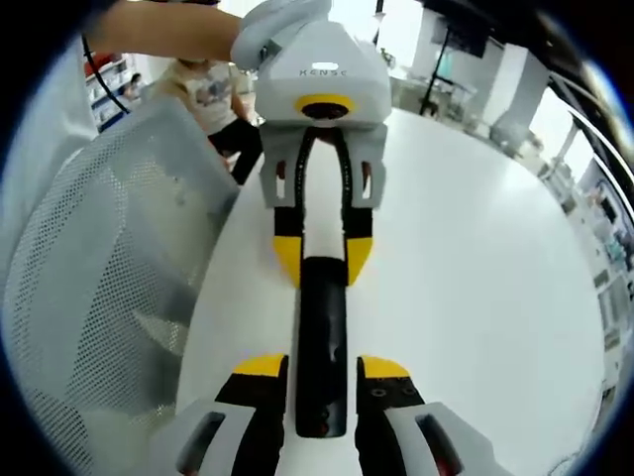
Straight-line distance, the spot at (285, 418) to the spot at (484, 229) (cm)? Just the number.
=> 35.4
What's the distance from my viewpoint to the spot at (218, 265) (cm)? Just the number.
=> 18.9
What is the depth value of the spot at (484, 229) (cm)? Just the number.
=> 25.2
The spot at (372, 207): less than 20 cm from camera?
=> Yes.
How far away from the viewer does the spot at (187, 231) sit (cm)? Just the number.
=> 20.2
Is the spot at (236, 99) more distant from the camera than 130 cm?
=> No.
